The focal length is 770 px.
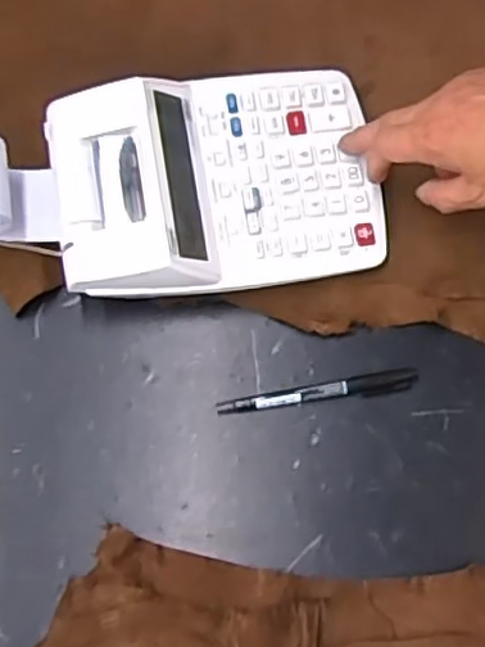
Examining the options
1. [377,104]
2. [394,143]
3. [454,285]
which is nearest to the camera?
[394,143]

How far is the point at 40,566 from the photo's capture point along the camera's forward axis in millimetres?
524

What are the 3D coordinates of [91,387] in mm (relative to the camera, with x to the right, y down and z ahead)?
(-107, 46, 563)

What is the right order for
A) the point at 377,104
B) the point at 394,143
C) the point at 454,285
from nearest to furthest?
the point at 394,143
the point at 454,285
the point at 377,104

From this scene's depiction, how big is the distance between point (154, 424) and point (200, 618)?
0.135 meters

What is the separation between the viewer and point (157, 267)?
522 mm

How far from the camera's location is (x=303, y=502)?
1.721ft

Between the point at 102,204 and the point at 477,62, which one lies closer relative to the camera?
the point at 102,204

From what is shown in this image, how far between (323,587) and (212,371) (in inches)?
6.65

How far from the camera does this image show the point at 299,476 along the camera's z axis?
53.0 cm

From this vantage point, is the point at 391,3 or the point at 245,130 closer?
the point at 245,130

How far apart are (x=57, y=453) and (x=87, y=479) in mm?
29

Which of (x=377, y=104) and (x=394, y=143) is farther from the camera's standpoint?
(x=377, y=104)

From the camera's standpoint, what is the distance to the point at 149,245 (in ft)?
1.723

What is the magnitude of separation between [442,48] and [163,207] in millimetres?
272

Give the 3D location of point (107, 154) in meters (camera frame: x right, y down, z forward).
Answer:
(-0.092, -0.115, 0.555)

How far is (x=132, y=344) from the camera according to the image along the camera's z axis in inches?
22.32

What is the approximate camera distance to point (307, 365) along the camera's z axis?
1.818 ft

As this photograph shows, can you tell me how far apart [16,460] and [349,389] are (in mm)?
237

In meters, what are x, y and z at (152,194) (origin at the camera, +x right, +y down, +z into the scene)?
(-0.060, -0.087, 0.543)

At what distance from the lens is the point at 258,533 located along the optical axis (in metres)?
0.520

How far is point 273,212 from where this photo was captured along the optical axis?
55.4 cm

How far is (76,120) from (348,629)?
393 mm
